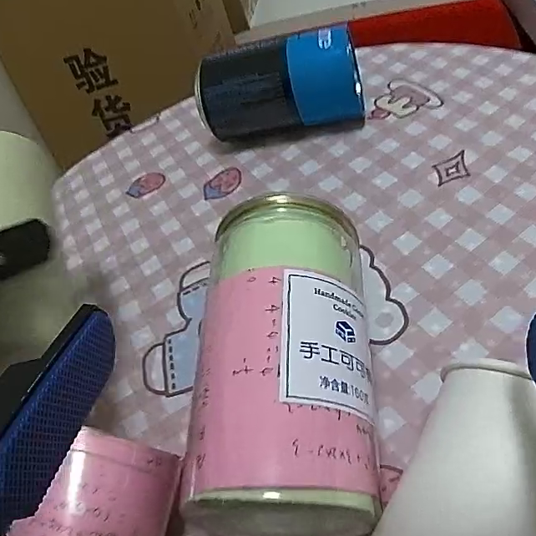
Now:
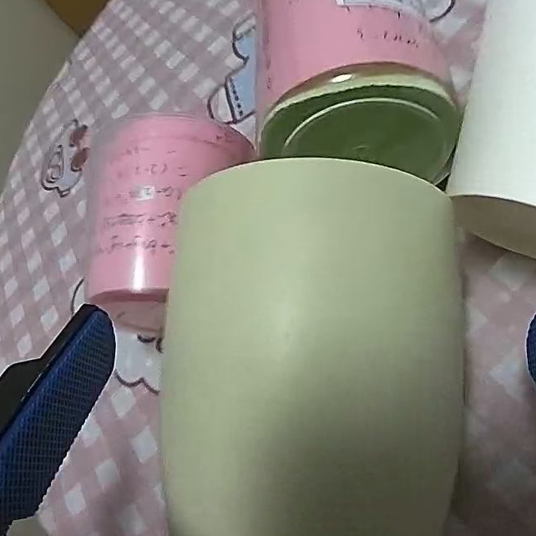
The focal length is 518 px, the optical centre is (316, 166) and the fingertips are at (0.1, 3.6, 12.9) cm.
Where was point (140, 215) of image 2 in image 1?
[69, 527]
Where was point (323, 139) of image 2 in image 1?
[244, 517]
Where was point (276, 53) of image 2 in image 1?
[211, 429]
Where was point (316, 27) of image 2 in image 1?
[254, 421]
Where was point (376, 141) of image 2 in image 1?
[294, 526]
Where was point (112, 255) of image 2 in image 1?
out of view
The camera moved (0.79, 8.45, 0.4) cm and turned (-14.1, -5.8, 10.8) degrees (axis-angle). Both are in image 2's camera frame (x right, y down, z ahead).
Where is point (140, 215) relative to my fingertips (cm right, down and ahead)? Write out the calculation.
Match in image 1: (69, 527)
Lens distortion: too large to triangulate
Depth ≈ 16.1 cm
Right of the camera ≈ -5.7 cm
Down from the camera ≈ 1.6 cm
From the fingertips = (right, down, depth) - fingertips = (-5.7, 1.6, 16.1) - (0.1, 3.6, 12.9) = (-5.8, -2.0, 3.2) cm
Between the fingers? no
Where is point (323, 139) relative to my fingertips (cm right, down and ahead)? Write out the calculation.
Match in image 1: (244, 517)
Lens distortion: too large to triangulate
Depth ≈ 15.5 cm
Right of the camera = (x - centre x) * depth / focal length = (323 - 316) * 15.5 / 518 = 0.2 cm
Down from the camera = (y - centre y) * depth / focal length = (139 - 166) * 15.5 / 518 = -0.8 cm
From the fingertips = (right, down, depth) - fingertips = (0.2, -0.8, 15.5) - (0.1, 3.6, 12.9) = (0.1, -4.4, 2.6) cm
Between the fingers? no
